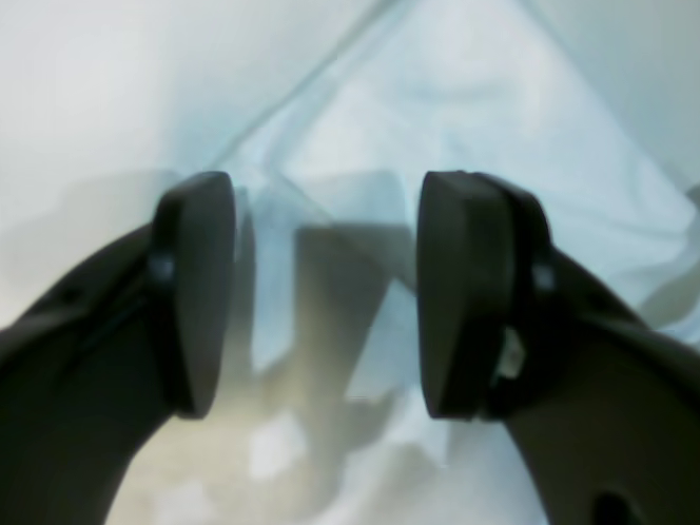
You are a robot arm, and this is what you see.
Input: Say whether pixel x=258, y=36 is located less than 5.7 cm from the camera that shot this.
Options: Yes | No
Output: No
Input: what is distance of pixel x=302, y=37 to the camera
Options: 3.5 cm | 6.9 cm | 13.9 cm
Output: 13.9 cm
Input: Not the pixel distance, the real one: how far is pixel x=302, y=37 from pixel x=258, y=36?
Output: 1.1 cm
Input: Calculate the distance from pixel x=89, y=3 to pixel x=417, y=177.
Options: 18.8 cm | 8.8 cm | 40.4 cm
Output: 8.8 cm
